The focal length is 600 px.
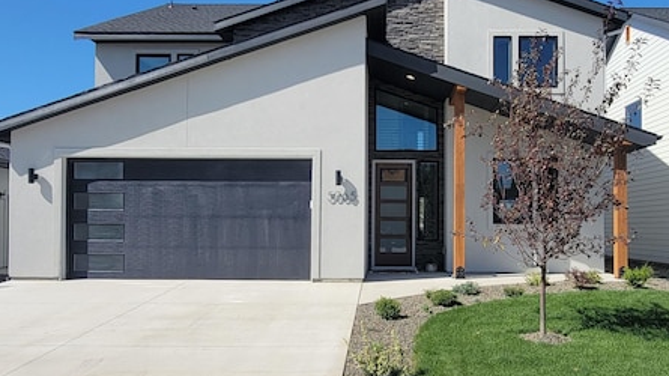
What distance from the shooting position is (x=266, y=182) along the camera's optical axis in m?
12.5

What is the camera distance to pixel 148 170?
12.8 metres

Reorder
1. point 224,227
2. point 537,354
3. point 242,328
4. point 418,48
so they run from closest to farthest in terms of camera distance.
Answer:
point 537,354 → point 242,328 → point 224,227 → point 418,48

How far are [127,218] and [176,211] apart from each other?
105 cm

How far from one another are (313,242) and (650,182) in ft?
38.2

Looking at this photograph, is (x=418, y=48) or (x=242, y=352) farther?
(x=418, y=48)

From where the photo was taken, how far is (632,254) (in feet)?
61.0

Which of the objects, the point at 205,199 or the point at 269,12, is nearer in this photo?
the point at 205,199

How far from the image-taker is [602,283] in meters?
11.0

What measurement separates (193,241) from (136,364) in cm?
584

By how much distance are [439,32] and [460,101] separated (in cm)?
368

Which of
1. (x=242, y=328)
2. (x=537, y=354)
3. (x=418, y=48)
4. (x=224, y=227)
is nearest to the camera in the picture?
(x=537, y=354)

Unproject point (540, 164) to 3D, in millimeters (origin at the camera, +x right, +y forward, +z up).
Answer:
(2347, 6650, 267)

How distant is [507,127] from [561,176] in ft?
2.95

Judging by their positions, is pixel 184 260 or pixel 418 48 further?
pixel 418 48

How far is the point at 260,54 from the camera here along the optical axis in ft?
40.9

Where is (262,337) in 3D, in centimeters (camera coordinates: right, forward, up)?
(-94, 787, -196)

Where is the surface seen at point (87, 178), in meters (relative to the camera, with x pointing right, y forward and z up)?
(-5.13, 12.91, 0.20)

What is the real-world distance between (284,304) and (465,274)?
15.6 feet

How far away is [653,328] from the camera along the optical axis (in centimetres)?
739

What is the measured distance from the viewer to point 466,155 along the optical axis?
533 inches

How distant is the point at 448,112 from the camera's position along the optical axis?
1408 centimetres

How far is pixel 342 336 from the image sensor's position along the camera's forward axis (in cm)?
778
